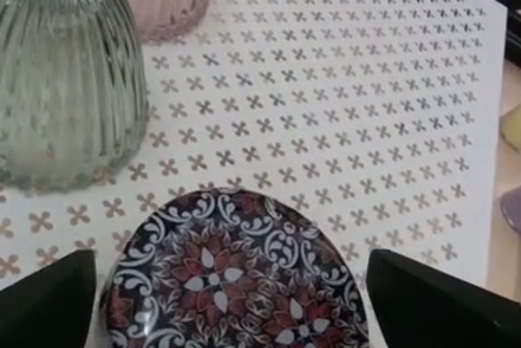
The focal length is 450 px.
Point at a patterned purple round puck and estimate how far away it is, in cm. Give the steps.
Position in the image: (232, 309)
Endpoints: (101, 315), (366, 315)
Size in the image = 366 - 101 = 265 px
Actual size: about 6.0 cm
Distance = focal length * actual size / size in the image = 450 * 6.0 / 265 = 10.2 cm
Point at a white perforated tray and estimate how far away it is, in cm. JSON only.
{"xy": [373, 94], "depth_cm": 20.6}
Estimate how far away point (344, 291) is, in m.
0.10
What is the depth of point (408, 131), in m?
0.20
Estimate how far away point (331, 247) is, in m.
0.11
